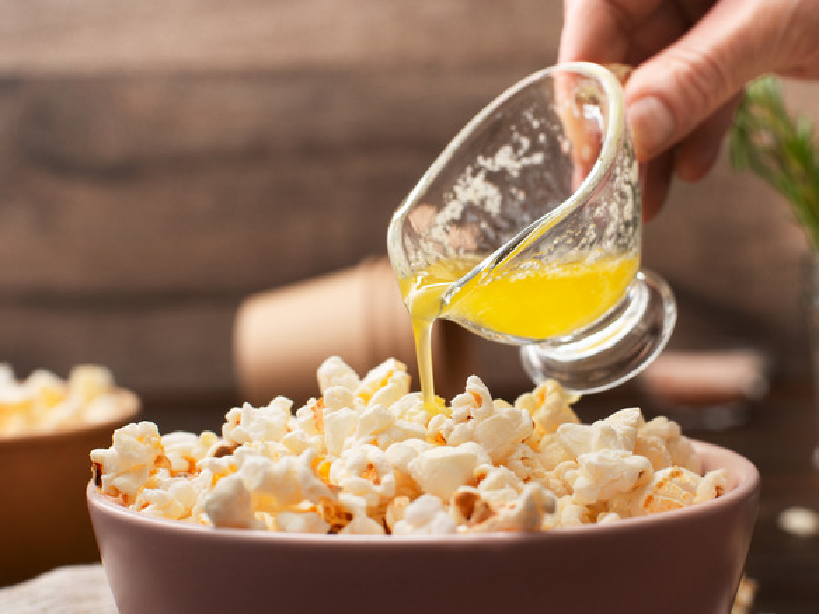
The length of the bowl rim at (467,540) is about 166 mm.
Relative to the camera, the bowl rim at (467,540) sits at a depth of 372 mm.
